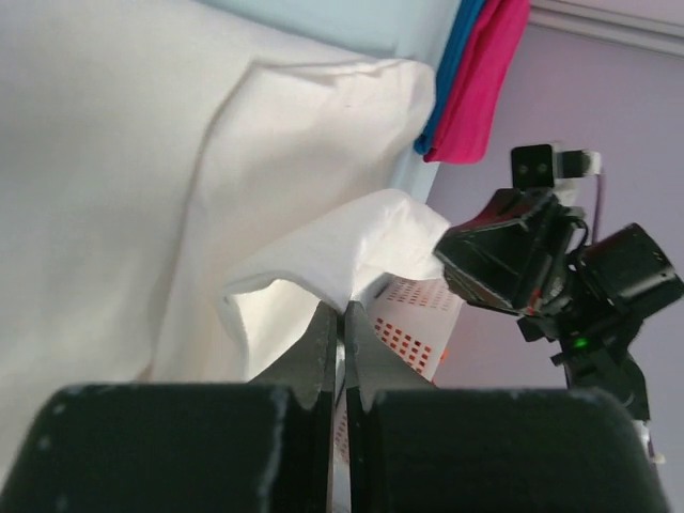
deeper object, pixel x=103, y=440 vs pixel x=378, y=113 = pixel x=378, y=113
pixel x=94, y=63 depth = 87 millimeters
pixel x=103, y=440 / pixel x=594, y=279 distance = 395 millimeters
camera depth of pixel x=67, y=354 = 109 millimeters
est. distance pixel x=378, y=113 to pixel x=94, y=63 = 190 millimeters
